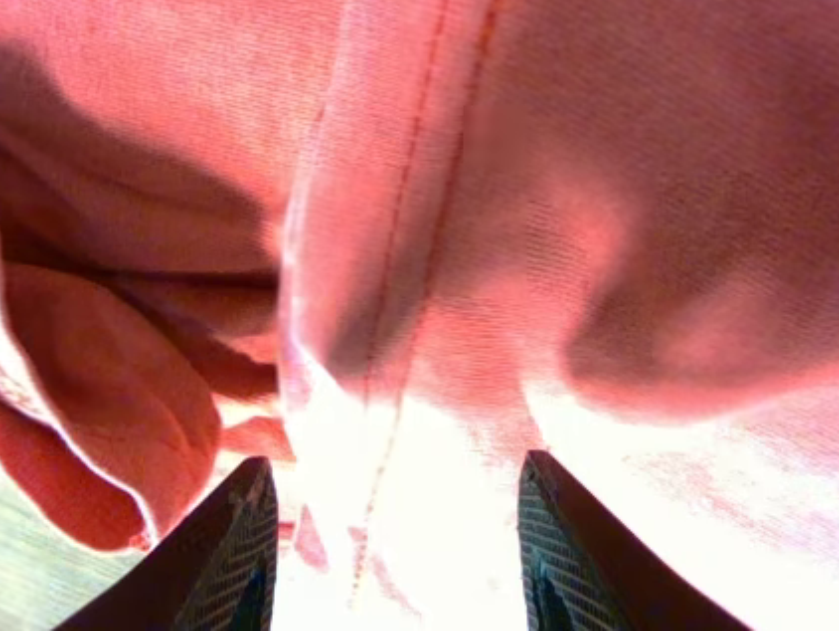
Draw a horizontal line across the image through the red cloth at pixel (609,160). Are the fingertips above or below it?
below

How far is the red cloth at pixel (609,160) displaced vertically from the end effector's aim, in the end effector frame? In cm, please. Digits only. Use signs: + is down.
-4.7

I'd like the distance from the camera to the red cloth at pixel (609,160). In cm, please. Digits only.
9.3

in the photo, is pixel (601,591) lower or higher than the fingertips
lower

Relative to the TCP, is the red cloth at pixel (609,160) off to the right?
yep

